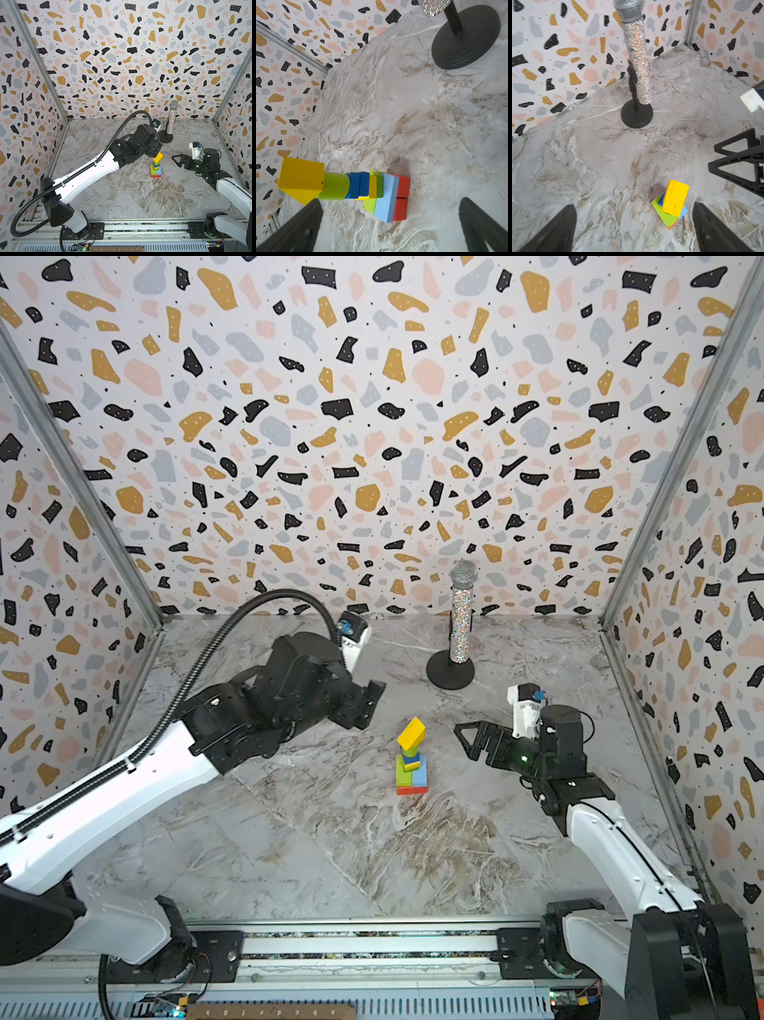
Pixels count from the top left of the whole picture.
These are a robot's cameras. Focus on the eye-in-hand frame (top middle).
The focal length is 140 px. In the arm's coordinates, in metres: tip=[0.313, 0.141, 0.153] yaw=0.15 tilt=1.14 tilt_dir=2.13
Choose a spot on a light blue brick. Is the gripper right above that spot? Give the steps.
Light blue brick: at (387, 196)
Spot straight below the gripper: (458, 207)
Offset right in the picture ≈ -0.085 m
Offset up in the picture ≈ 0.016 m
Picture right, in the arm's axes = (cos(yaw), sin(yaw)) = (cos(0.15), sin(0.15)) = (0.989, 0.149)
Picture up, in the arm's axes = (-sin(yaw), cos(yaw)) = (-0.149, 0.989)
Move = offset right × picture right + offset up × picture up = -0.085 × (0.989, 0.149) + 0.016 × (-0.149, 0.989) = (-0.086, 0.003) m
New position = tip + move = (0.313, 0.141) + (-0.086, 0.003) = (0.227, 0.144) m
Length of the move = √((-0.086)² + 0.003²) = 0.086 m
Lined up (within 0.02 m)? 0.086 ≥ 0.02, so no
